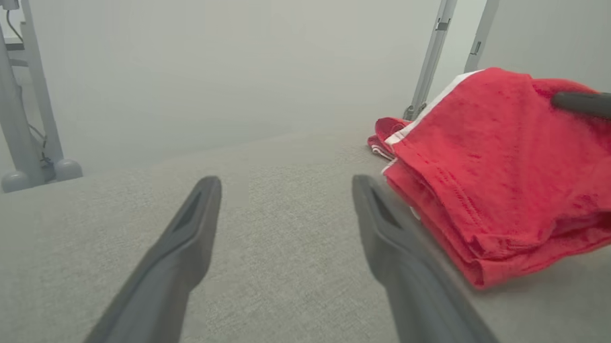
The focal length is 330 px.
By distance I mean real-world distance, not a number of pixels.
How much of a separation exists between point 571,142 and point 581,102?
0.029 meters

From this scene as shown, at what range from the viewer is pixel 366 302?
212 millimetres

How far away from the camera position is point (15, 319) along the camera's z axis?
172 mm

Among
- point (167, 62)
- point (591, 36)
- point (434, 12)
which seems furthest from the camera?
point (434, 12)

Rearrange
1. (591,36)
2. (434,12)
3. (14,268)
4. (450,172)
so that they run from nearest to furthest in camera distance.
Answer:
(14,268) → (450,172) → (591,36) → (434,12)

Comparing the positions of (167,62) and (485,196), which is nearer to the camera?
(485,196)

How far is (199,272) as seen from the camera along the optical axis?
0.265 ft

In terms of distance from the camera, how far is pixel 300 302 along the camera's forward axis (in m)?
0.206

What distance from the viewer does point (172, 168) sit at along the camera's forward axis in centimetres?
34.0

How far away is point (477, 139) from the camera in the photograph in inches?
10.58

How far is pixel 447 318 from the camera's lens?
0.063m

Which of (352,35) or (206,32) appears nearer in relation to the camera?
(206,32)

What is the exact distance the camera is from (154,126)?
61.6cm

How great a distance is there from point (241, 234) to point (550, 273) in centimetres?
24.4

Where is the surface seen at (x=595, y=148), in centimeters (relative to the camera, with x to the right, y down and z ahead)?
(19.5, -1.6, 22.5)

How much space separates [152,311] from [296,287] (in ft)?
0.540

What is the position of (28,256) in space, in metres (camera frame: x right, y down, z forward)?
(-0.189, 0.058, 0.214)

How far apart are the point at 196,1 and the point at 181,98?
175mm

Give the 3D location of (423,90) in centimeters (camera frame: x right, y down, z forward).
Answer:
(35.7, -24.7, 102.1)

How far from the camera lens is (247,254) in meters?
0.236

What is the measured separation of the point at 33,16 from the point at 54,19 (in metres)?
0.025

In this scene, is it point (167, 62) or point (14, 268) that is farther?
point (167, 62)

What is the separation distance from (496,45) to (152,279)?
0.981m
